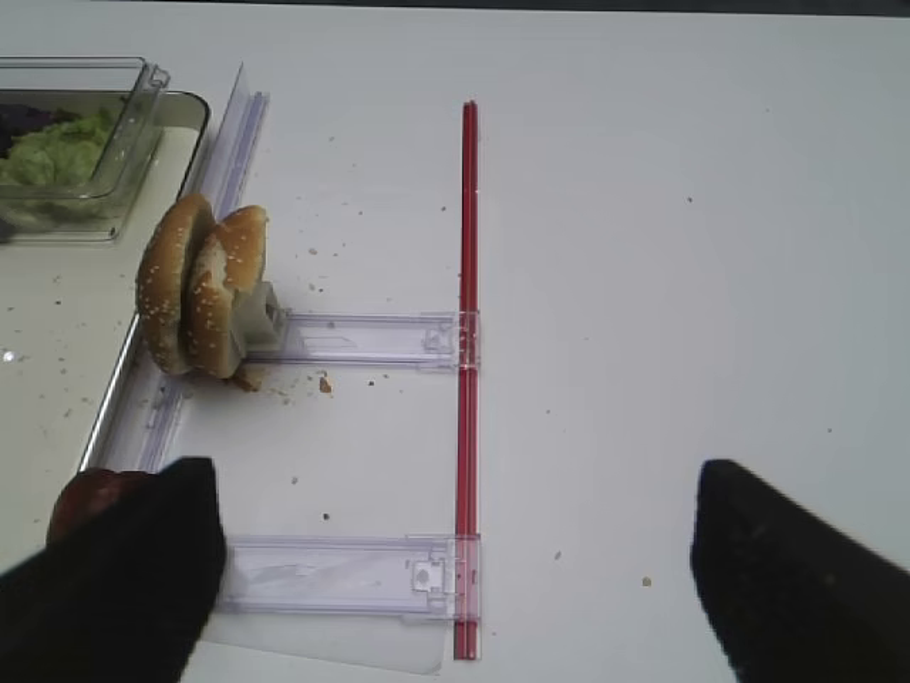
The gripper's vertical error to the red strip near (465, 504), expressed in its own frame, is 142 mm down.
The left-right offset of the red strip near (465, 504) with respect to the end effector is 5 mm to the right.
